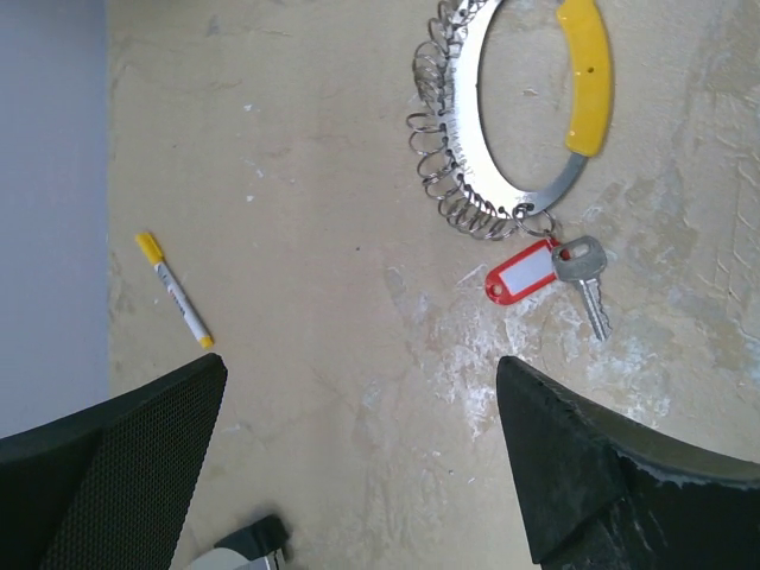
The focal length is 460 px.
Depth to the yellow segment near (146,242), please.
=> Approx. 438 millimetres.
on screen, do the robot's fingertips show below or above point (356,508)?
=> Above.
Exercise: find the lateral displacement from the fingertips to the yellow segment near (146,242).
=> Left 218 millimetres.
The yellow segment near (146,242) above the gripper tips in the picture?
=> Yes.
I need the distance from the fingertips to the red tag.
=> Approx. 135 millimetres.
